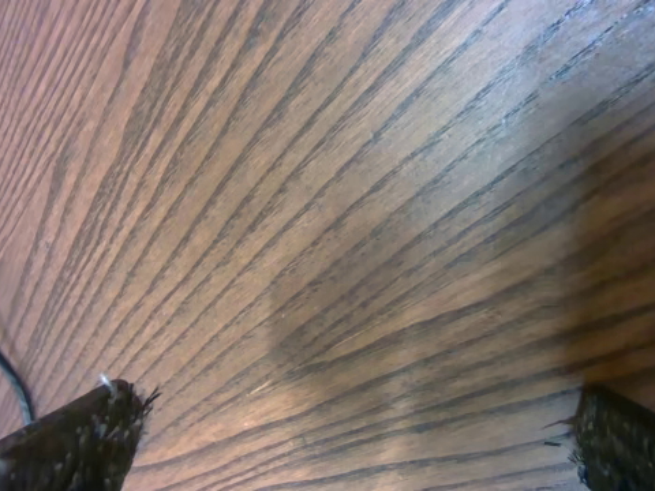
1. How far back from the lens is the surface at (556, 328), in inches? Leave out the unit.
3.7
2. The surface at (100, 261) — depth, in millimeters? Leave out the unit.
186
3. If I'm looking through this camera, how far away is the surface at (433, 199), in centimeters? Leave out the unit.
10.2
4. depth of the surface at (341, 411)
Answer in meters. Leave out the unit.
0.133
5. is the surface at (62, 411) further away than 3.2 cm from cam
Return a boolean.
True
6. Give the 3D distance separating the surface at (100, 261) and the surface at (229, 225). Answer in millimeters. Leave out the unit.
77
